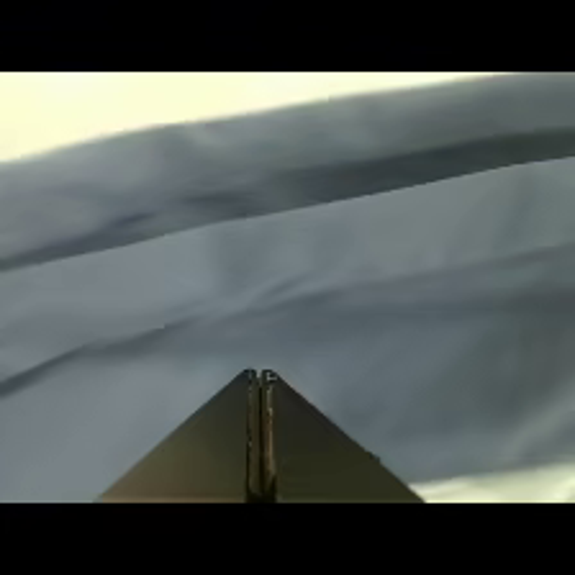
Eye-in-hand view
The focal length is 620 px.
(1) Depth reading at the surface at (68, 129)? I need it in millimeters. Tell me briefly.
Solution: Close to 234 millimetres.
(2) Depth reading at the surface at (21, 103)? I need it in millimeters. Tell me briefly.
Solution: Close to 225 millimetres.
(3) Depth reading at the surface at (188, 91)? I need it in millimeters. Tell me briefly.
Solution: Close to 256 millimetres.
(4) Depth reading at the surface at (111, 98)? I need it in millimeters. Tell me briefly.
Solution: Close to 241 millimetres.
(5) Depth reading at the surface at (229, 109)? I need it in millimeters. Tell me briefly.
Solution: Close to 264 millimetres.
